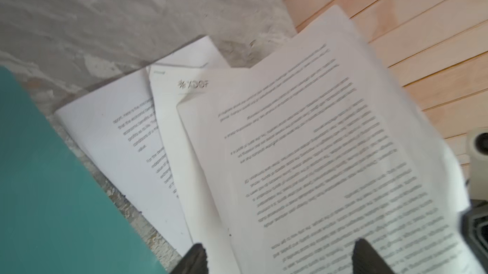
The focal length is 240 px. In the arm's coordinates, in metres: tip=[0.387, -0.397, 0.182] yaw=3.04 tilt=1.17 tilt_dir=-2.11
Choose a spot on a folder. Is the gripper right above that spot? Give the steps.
Folder: pixel (21, 193)
Where the gripper would land: (131, 261)
Error right in the image ≈ -0.081 m
Error up in the image ≈ 0.038 m
Image right, in the arm's axes = (cos(yaw), sin(yaw)) = (cos(3.04), sin(3.04)) = (-0.995, 0.101)
Image up, in the arm's axes = (-sin(yaw), cos(yaw)) = (-0.101, -0.995)
Move = error right · image right + error up · image up = -0.081 · (-0.995, 0.101) + 0.038 · (-0.101, -0.995) = (0.077, -0.046) m
Target = tip + move = (0.387, -0.397) + (0.077, -0.046) = (0.464, -0.443) m
Distance to move = √(0.077² + (-0.046)²) = 0.090 m
Lined up (within 0.02 m)? 0.090 ≥ 0.02, so no
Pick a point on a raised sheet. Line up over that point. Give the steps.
Raised sheet: pixel (313, 157)
Where the gripper would land: (131, 261)
Error right in the image ≈ 0.095 m
Error up in the image ≈ 0.078 m
Image right, in the arm's axes = (cos(yaw), sin(yaw)) = (cos(3.04), sin(3.04)) = (-0.995, 0.101)
Image up, in the arm's axes = (-sin(yaw), cos(yaw)) = (-0.101, -0.995)
Move = error right · image right + error up · image up = 0.095 · (-0.995, 0.101) + 0.078 · (-0.101, -0.995) = (-0.102, -0.068) m
Target = tip + move = (0.387, -0.397) + (-0.102, -0.068) = (0.285, -0.465) m
Distance to move = √((-0.102)² + (-0.068)²) = 0.123 m
Already lined up (within 0.02 m)? 0.123 ≥ 0.02, so no
